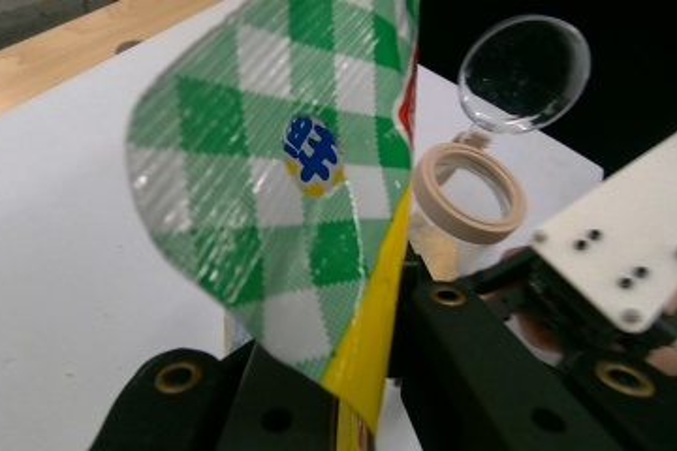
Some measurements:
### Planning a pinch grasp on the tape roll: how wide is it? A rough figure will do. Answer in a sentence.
The physical width of the tape roll comes out to 0.07 m.

